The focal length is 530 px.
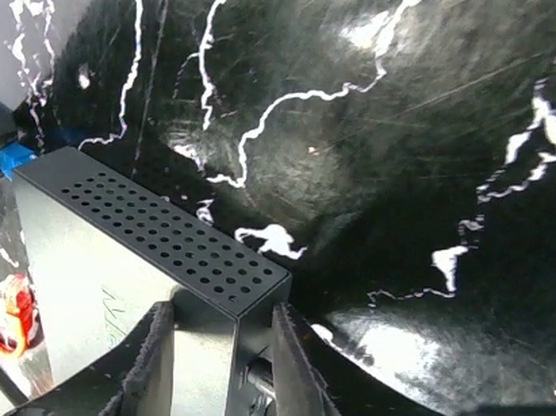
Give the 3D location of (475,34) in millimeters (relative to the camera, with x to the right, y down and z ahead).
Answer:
(34, -30, 97)

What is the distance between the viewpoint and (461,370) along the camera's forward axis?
12.7 centimetres

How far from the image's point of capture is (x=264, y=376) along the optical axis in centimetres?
15.2

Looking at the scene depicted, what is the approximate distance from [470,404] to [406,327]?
24 mm

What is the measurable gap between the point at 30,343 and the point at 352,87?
279mm

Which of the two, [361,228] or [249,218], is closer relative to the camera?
[361,228]

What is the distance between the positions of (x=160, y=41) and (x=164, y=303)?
7.1cm

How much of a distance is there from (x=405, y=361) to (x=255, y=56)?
0.084 metres

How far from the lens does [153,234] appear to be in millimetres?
153

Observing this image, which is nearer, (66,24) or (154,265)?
(154,265)

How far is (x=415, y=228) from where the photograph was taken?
0.392 ft

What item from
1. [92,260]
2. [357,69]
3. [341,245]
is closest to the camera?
[357,69]

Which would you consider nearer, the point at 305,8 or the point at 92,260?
the point at 305,8

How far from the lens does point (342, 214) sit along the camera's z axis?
130 mm

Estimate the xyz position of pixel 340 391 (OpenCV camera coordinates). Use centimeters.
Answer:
(1.0, 3.0, 8.5)

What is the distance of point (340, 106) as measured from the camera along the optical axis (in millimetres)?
119

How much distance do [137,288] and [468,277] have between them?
8.9 cm

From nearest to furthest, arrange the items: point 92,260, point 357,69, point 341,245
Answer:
point 357,69 → point 341,245 → point 92,260

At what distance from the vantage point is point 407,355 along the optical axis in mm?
135

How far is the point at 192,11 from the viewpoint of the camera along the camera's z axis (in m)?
0.132

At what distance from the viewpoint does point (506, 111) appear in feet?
0.326

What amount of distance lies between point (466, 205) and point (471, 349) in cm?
3.6

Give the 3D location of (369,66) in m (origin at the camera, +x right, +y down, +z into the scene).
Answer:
(0.018, -0.028, 0.111)
